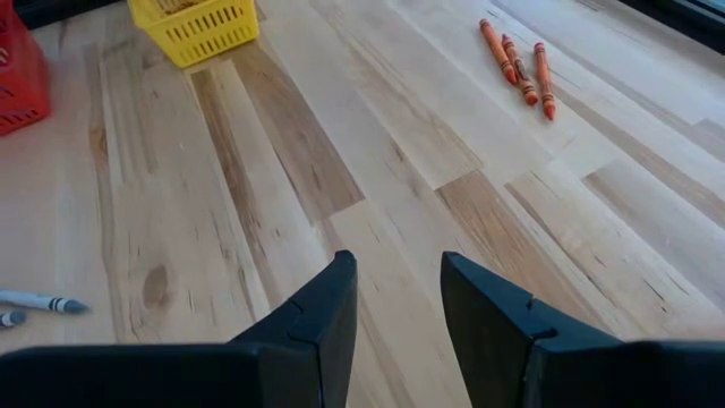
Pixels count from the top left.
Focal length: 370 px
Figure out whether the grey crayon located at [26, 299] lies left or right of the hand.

Left.

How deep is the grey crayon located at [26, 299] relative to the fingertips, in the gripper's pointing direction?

About 10.8 centimetres.

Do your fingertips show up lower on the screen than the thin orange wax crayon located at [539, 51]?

Yes.

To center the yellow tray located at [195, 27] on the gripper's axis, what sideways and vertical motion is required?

17.8 centimetres left / 9.1 centimetres up.

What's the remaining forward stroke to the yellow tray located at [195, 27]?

About 28.8 centimetres.

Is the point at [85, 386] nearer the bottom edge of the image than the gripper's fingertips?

Yes.

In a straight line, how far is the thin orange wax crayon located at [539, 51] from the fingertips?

About 29.3 centimetres.

